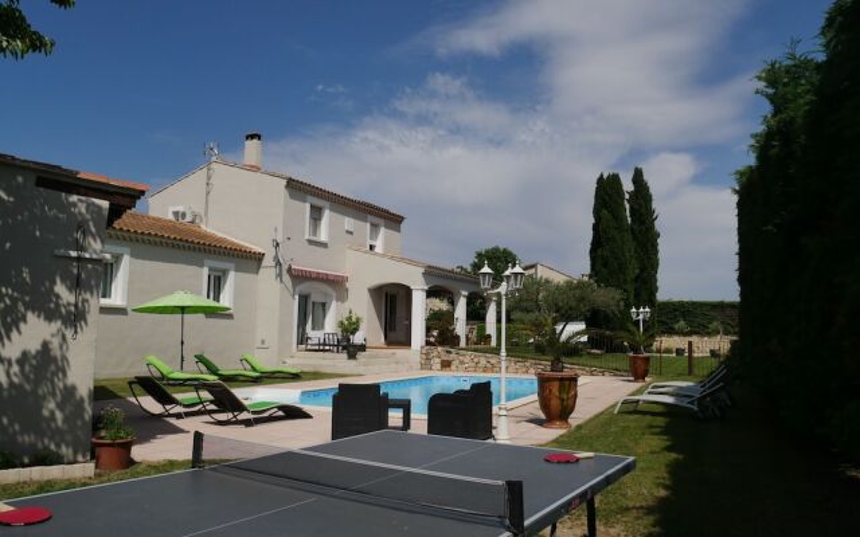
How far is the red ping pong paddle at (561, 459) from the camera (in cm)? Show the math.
Edge pixels: (543, 458), (579, 458)
Physical size ≈ 24.5 cm
Size in pixels = 579 - 543 = 36 px
Focal length ≈ 620 px
Depth = focal length * physical size / size in pixels = 620 * 24.5 / 36 = 421.9 cm
